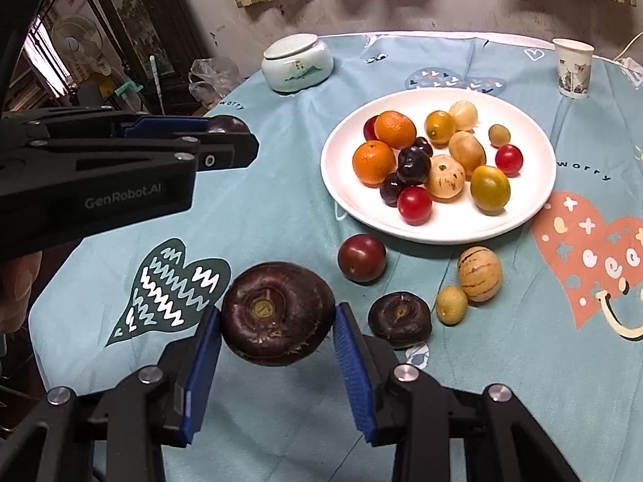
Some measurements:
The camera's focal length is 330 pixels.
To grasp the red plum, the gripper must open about 4.1 centimetres.
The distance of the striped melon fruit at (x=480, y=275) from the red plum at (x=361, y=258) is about 9.5 centimetres.
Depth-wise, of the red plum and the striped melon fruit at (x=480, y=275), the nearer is the striped melon fruit.
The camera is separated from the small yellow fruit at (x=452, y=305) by 20.5 centimetres.
